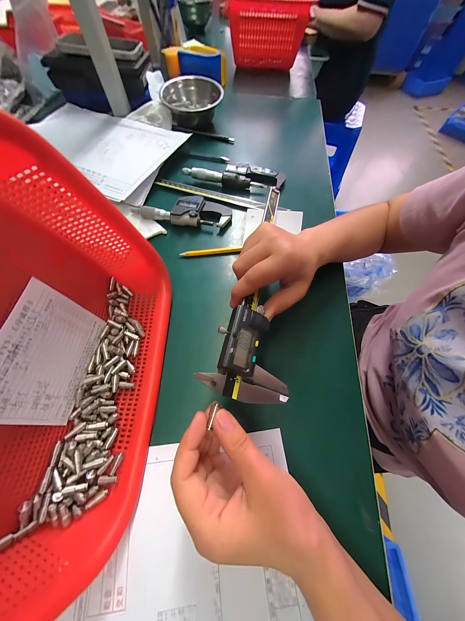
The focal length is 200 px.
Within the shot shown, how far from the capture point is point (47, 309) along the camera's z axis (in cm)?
18.2

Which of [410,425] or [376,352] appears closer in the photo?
[410,425]

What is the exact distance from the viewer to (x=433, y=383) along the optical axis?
7.29 inches

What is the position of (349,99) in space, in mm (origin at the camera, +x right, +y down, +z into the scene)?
(507, -914, 874)

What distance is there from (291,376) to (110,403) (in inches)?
9.05

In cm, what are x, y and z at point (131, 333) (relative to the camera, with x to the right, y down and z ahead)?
(-12.3, 2.8, 24.4)

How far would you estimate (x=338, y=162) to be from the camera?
1054 millimetres

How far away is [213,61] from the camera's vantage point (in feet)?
1.472

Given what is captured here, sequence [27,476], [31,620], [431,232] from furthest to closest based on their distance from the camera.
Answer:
[431,232] > [27,476] > [31,620]

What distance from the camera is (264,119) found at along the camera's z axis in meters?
0.552

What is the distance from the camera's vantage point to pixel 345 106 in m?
0.898

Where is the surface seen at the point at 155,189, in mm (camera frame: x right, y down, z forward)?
(-139, -219, 366)

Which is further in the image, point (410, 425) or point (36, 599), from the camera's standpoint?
point (410, 425)

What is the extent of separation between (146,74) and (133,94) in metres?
0.044

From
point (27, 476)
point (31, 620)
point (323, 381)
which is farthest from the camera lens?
point (323, 381)

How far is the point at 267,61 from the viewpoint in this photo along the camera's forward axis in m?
0.525

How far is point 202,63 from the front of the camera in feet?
1.459

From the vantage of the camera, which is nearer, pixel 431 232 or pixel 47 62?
pixel 431 232

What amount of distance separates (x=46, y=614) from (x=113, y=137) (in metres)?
0.589

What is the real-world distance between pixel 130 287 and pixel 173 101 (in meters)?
0.429

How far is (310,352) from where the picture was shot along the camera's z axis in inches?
11.68

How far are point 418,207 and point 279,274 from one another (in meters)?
0.193

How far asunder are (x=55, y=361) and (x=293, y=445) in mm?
269
